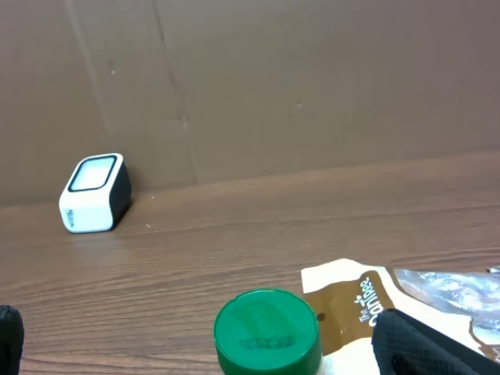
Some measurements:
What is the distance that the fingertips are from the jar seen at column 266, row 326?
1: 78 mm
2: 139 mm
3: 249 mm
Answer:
2
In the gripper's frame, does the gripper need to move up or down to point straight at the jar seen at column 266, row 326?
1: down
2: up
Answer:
1
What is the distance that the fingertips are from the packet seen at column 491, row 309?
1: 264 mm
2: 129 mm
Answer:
1
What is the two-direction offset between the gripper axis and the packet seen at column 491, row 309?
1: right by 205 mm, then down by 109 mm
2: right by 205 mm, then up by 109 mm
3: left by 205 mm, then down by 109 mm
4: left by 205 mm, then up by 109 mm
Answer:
1
